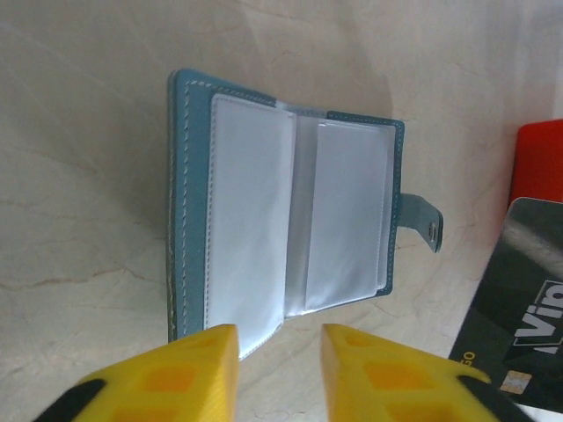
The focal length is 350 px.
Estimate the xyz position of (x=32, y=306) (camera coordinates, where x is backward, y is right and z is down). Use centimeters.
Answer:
(-11.2, -8.0, 3.1)

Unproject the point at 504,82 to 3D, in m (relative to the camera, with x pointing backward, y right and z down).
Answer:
(-0.270, 0.180, -0.103)

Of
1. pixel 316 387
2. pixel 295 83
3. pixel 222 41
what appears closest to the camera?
pixel 222 41

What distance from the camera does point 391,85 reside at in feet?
0.639

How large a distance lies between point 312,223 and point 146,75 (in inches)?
3.69

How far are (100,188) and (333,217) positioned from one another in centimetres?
10.5

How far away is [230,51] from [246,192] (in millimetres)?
62

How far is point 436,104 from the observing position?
8.77 inches

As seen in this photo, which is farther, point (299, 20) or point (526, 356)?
point (299, 20)

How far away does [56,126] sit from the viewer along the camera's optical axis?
10.9 cm

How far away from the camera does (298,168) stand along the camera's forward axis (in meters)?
0.155

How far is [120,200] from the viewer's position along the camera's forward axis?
0.123 m

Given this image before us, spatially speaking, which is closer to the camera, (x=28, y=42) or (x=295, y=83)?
(x=28, y=42)

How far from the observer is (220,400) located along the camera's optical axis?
0.068 metres

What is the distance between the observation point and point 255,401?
17.4cm

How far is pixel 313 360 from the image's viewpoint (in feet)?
0.637

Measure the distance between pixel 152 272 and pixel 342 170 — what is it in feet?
0.325

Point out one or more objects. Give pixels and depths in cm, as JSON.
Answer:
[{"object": "card holder", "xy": [281, 211], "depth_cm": 14.6}]
